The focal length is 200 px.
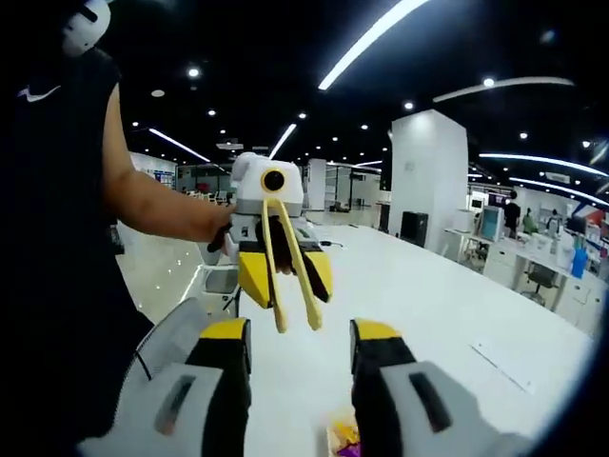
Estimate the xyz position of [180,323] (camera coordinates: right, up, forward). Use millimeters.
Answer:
(-219, -163, 287)

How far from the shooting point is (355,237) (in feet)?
4.987

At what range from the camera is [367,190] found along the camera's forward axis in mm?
5776

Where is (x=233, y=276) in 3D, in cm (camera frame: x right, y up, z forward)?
(-51.7, -33.2, 144.5)

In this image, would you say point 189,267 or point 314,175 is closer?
point 189,267

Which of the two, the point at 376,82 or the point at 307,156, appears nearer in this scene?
the point at 376,82

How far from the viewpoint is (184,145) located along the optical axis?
498.6 cm

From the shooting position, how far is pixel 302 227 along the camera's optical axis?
8.76 inches

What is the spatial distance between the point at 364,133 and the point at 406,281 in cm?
458.8

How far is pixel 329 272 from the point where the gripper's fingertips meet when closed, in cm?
3.5

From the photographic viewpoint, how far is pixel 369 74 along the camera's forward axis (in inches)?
80.99

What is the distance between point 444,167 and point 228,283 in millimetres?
3159

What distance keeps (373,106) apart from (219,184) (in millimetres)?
4814

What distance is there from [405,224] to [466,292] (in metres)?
2.292

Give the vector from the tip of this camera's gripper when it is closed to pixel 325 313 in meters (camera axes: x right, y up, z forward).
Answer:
(0.062, -0.185, 0.432)

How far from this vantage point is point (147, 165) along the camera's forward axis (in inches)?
177.60

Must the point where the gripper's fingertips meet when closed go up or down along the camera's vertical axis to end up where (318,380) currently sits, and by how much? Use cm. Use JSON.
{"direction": "down", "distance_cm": 23.7}

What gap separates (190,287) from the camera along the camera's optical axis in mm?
2210

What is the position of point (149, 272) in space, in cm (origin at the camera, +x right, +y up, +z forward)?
(-229.8, -60.2, 235.5)

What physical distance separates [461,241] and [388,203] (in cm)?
170.9

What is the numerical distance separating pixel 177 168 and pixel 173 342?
6871mm

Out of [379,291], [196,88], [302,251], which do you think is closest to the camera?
[302,251]

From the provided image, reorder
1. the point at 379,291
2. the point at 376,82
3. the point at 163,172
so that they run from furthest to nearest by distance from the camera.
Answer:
1. the point at 163,172
2. the point at 376,82
3. the point at 379,291

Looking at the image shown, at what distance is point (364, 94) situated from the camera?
2.630 meters

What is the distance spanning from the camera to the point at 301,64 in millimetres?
2046

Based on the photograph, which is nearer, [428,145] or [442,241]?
[428,145]

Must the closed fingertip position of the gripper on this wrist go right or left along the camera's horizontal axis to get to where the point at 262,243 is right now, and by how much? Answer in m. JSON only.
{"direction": "left", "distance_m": 0.046}
